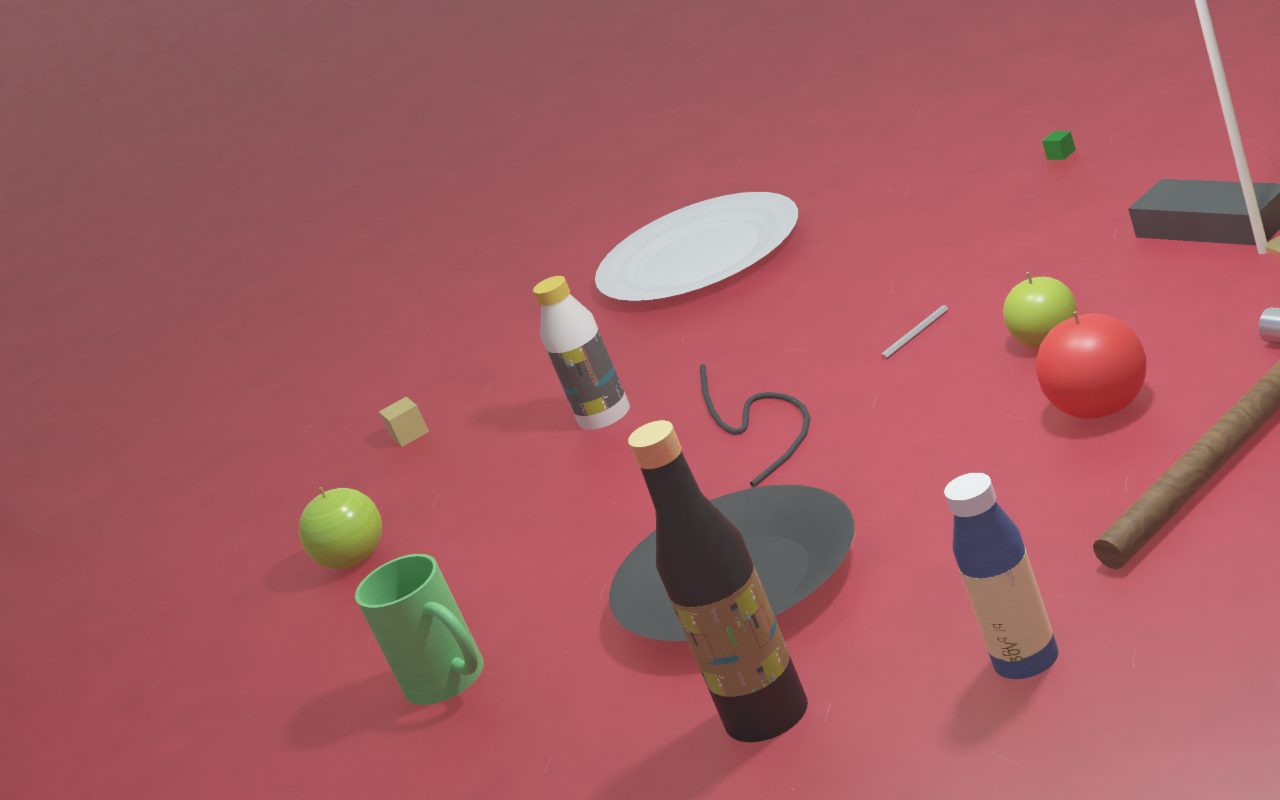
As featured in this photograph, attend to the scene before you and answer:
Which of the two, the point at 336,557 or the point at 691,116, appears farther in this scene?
the point at 691,116

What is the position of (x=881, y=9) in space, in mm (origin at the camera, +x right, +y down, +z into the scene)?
(302, -489, 2624)

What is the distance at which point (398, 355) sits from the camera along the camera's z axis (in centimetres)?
221.4

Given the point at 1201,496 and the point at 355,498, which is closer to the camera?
the point at 1201,496

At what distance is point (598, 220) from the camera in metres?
2.35

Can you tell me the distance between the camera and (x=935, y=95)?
2.31 metres

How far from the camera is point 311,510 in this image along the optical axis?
5.946ft

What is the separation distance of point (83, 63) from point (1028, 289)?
9.035ft

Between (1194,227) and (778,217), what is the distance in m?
0.48

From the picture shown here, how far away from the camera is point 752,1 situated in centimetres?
284.5

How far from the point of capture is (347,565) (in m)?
1.82

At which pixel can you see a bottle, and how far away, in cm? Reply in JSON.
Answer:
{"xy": [717, 597], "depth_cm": 135.6}

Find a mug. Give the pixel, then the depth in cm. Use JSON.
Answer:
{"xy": [419, 629], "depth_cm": 156.6}

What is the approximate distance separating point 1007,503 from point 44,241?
192.0cm

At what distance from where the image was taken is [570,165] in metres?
2.54

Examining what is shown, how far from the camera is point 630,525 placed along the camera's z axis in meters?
1.73

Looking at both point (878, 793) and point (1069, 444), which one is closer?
point (878, 793)

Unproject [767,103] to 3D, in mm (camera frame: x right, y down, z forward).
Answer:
(151, -350, 2477)

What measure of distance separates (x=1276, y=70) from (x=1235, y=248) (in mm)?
361
